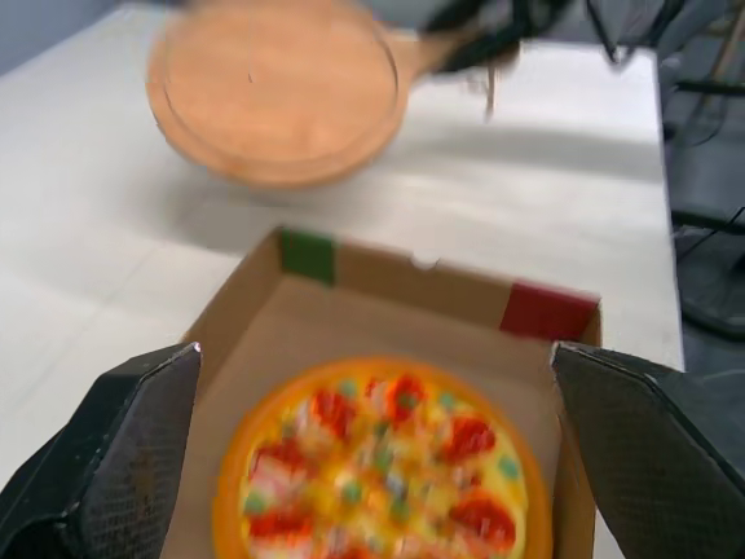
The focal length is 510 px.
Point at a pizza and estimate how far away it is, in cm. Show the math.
Location: (380, 498)
Edge pixels: (234, 491), (527, 491)
Apparent size = 527 - 234 = 293 px
Actual size: about 14.8 cm
Distance = focal length * actual size / apparent size = 510 * 14.8 / 293 = 25.8 cm
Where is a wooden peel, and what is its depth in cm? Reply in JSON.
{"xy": [277, 93], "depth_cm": 37.6}
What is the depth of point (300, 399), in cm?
29.3
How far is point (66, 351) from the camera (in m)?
0.35
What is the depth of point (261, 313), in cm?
36.3
